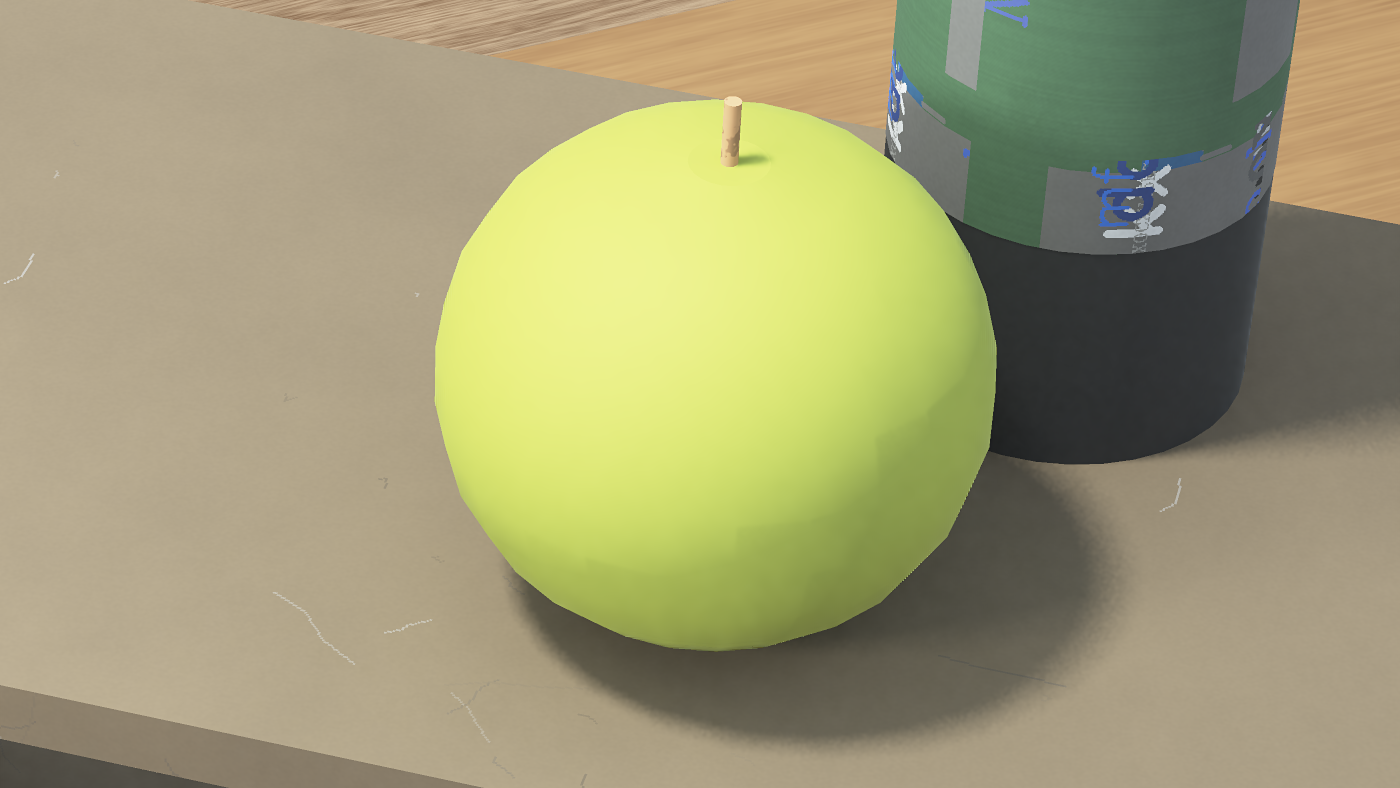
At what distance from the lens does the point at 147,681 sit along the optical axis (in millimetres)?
679

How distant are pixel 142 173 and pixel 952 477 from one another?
17.8 centimetres

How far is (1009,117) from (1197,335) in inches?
2.05

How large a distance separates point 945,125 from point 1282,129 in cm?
79.1

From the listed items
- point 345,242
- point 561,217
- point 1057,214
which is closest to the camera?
point 561,217

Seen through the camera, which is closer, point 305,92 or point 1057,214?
point 1057,214

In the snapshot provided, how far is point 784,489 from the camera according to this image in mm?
646

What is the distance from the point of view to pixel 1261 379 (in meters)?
0.75

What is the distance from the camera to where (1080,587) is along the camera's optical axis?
706 mm

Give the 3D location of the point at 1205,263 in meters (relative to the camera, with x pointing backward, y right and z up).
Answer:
(-0.714, 0.076, 0.020)

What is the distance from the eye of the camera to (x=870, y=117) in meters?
1.47

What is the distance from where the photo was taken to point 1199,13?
68.2cm

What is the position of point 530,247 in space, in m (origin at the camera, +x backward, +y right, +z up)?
(-0.657, -0.024, 0.020)

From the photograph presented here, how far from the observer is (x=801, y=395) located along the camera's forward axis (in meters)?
0.64

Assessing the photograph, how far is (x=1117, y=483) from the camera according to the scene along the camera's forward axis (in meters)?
0.73

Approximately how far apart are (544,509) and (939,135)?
0.09 meters

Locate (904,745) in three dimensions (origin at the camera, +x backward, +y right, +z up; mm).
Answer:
(-676, 29, -50)

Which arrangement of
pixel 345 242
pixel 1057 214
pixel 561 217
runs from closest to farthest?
pixel 561 217, pixel 1057 214, pixel 345 242

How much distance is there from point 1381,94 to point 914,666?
2.755 feet

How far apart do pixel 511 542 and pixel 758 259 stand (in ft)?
0.18

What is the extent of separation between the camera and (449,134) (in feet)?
2.60
